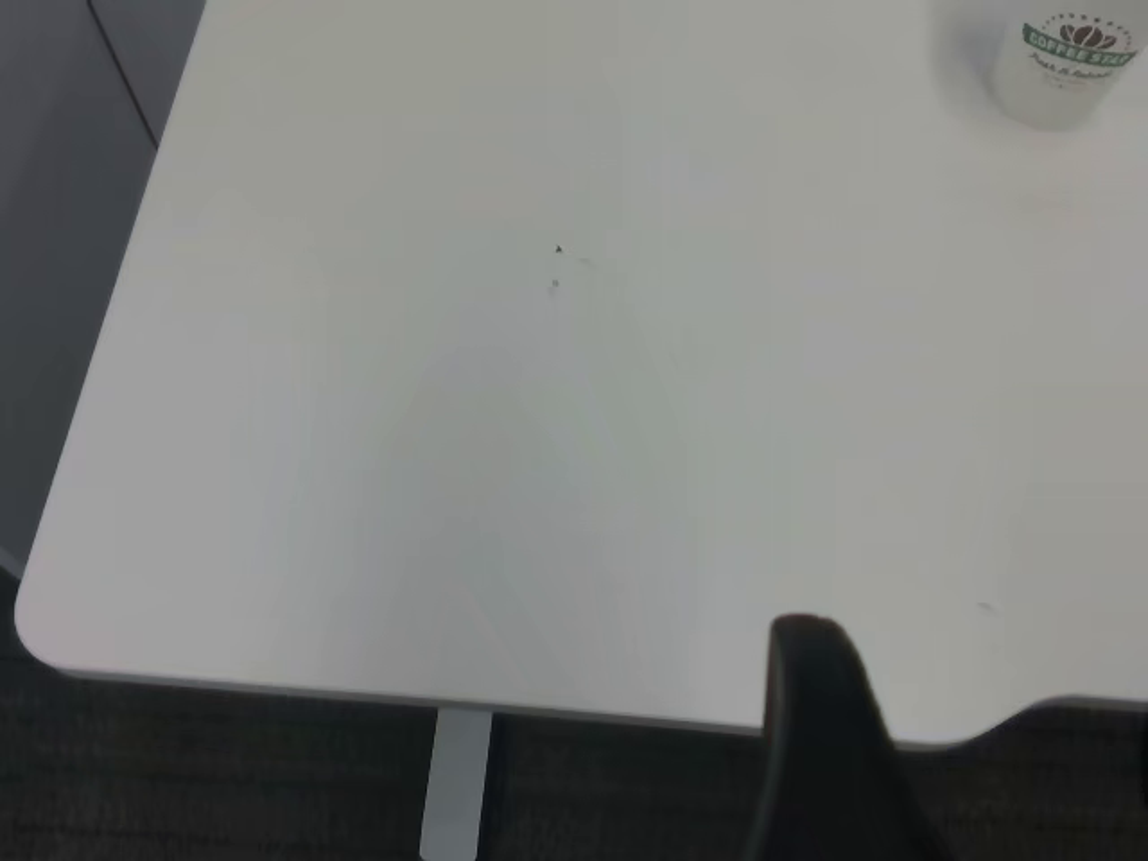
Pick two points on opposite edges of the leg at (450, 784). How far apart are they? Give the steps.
Real size: about 6.2 cm
Opposite edges: (428, 782), (483, 789)
Apparent size = sqrt((483 - 428)^2 + (789 - 782)^2) = 55 px
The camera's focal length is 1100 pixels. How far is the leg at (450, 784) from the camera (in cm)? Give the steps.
Depth = focal length * real size / apparent size = 1100 * 6.2 / 55 = 124.0 cm
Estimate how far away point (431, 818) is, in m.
1.210
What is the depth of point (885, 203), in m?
0.577
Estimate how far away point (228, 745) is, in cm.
126.0
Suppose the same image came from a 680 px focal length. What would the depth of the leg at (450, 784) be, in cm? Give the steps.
Depth = focal length * real size / apparent size = 680 * 6.2 / 55 = 76.7 cm
